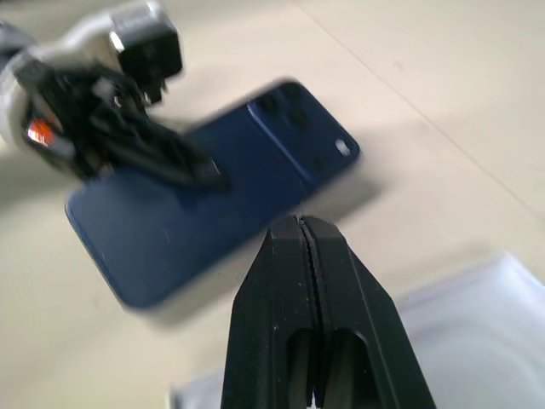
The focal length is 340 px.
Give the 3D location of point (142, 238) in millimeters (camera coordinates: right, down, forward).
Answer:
(-62, 17, 166)

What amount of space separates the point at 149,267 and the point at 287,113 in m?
0.121

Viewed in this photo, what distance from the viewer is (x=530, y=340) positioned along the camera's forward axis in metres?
0.169

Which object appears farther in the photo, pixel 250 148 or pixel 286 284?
pixel 250 148

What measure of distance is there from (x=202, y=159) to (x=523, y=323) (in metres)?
0.189

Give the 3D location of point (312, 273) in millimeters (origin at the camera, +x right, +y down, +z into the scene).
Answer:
(9, 14, 68)

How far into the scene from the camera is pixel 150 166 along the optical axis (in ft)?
0.564

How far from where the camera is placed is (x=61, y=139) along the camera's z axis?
6.57 inches

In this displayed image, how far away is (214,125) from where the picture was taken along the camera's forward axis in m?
0.196

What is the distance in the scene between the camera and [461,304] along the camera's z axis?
0.598ft

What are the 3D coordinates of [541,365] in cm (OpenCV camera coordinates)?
(13.3, 7.8, 16.2)

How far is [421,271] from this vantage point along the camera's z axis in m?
0.196

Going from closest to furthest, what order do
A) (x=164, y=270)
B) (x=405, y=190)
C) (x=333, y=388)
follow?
1. (x=333, y=388)
2. (x=164, y=270)
3. (x=405, y=190)

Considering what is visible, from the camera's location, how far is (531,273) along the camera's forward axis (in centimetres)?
19.2

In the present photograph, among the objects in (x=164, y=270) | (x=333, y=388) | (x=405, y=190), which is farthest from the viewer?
(x=405, y=190)

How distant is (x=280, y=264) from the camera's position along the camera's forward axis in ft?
0.226

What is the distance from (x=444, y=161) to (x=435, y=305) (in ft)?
0.410

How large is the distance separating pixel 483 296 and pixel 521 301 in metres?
0.020

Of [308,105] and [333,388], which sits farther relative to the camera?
[308,105]

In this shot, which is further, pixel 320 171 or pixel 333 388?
pixel 320 171

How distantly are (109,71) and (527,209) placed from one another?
10.88 inches

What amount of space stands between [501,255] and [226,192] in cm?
17.0

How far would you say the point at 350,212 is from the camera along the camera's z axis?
228 mm
